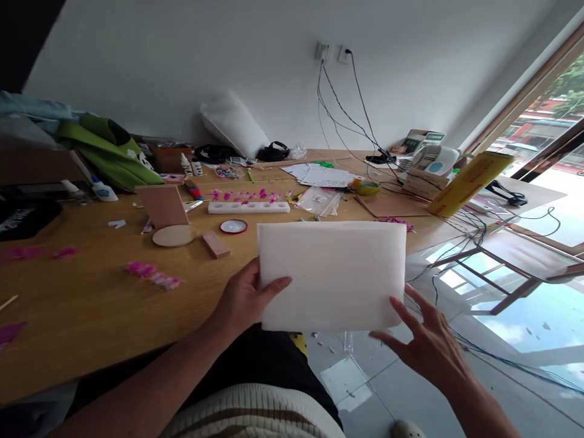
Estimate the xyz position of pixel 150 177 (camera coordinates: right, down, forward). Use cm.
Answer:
(-46.7, -18.1, 64.0)

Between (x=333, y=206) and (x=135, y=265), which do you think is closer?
(x=135, y=265)

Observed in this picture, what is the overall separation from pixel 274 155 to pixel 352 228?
3.379 feet

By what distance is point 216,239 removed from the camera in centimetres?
47.7

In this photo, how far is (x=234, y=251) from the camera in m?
0.454

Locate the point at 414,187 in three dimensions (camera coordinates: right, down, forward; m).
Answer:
(0.593, -0.198, 0.904)

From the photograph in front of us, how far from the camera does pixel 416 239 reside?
62.5 centimetres

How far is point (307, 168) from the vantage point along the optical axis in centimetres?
108.7

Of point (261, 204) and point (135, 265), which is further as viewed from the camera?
point (261, 204)

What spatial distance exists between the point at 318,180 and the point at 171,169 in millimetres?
631

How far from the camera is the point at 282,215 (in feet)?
2.074

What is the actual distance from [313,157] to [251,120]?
0.468 meters

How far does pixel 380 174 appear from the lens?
115.9 cm

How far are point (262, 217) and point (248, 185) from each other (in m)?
0.270

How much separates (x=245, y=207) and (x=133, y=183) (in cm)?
35.7

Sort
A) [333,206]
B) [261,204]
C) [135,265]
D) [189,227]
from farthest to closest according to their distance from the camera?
[333,206] > [261,204] > [189,227] > [135,265]

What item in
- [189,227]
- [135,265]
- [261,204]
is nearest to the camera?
[135,265]

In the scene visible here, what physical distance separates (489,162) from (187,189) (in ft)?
3.382

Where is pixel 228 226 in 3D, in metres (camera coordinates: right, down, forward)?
(-0.175, 0.029, 0.534)

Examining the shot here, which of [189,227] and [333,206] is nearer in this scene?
[189,227]

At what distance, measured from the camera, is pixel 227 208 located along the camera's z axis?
23.66 inches

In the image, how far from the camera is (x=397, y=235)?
0.897ft

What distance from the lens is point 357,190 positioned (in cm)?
86.5
